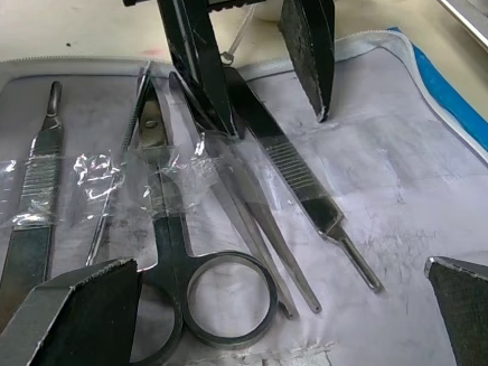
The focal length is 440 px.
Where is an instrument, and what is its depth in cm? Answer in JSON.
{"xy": [26, 269], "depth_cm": 10.4}
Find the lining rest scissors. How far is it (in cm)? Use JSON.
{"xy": [175, 274], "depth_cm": 10.5}
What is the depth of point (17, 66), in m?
0.174
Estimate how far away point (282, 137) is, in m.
0.142
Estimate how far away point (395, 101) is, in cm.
15.5
